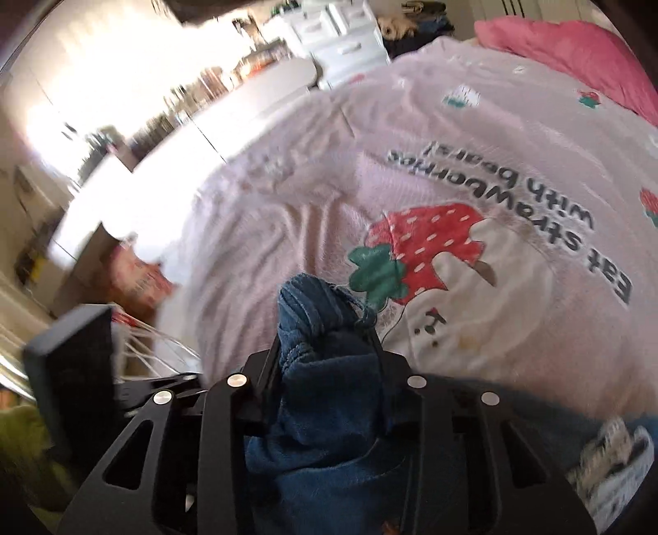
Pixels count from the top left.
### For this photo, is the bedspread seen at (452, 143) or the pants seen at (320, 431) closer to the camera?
pants

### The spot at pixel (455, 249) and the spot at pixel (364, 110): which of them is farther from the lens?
spot at pixel (364, 110)

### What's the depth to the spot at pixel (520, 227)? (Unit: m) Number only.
0.153

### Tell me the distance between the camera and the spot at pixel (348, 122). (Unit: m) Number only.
0.326

